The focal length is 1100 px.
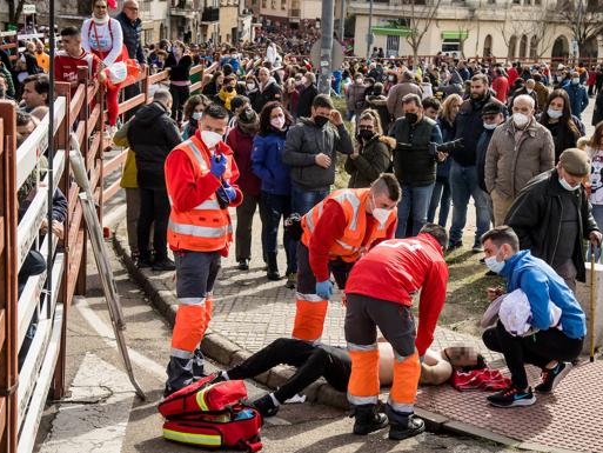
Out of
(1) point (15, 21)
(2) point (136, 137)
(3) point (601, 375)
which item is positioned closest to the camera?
(3) point (601, 375)

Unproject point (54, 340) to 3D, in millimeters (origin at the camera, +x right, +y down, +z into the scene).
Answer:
(-1478, 683, 6595)

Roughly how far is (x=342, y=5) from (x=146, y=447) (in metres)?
43.7

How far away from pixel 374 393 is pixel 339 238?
1284 millimetres

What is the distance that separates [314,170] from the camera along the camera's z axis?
11.3m

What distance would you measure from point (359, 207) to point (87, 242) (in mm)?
4748

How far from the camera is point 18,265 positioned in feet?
14.8

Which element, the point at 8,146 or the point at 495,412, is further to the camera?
the point at 495,412

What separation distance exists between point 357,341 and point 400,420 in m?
0.61

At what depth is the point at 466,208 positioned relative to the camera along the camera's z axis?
44.9 feet

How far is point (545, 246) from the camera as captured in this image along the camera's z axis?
924cm

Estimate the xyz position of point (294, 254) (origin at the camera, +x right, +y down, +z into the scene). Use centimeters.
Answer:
(-7, 30, 1159)

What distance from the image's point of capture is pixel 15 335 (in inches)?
171

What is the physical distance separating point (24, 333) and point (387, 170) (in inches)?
299

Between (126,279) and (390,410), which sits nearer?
(390,410)

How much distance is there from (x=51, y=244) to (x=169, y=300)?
456 centimetres

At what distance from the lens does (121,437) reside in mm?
7334

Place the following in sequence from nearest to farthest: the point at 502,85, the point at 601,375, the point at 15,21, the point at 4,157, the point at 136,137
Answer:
the point at 4,157
the point at 601,375
the point at 136,137
the point at 502,85
the point at 15,21

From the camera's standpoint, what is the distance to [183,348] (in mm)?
8034

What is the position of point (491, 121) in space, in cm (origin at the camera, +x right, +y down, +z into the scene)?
(222, -122, 1276)

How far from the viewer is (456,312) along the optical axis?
10827mm

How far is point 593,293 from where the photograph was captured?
31.3 ft

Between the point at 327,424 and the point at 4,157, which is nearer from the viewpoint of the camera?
the point at 4,157
